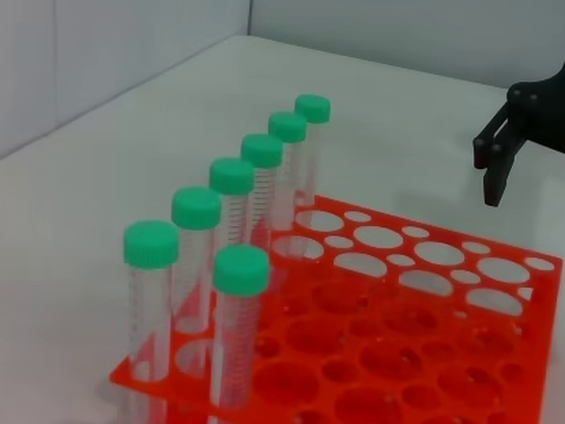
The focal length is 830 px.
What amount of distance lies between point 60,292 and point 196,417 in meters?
0.146

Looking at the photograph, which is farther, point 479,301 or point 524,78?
point 524,78

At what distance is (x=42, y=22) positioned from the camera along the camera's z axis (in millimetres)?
617

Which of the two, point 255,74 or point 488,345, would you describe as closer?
point 488,345

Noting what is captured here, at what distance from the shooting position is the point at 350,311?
418mm

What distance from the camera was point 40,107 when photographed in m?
0.647

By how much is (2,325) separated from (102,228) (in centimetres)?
11.3

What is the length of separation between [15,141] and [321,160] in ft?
0.776

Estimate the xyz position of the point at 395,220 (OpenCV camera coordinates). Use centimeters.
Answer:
(6.7, 0.5, 49.0)

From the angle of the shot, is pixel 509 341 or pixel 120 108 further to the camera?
pixel 120 108

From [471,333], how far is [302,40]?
611mm

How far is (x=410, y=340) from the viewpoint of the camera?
38.7 centimetres

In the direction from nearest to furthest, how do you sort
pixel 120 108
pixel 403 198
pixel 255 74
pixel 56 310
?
1. pixel 56 310
2. pixel 403 198
3. pixel 120 108
4. pixel 255 74

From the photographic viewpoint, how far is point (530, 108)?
468 millimetres

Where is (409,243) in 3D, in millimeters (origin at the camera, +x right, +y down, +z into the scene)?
(72, 18, 470)

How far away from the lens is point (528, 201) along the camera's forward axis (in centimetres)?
66.1

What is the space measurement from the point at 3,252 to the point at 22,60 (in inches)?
6.63

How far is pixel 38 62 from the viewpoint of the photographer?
62.8 centimetres

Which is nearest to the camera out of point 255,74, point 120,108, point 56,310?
point 56,310

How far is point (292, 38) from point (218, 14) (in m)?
0.105

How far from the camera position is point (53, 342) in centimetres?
44.3

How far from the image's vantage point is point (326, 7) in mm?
927

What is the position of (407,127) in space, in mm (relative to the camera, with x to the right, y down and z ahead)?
(118, -79, 772)
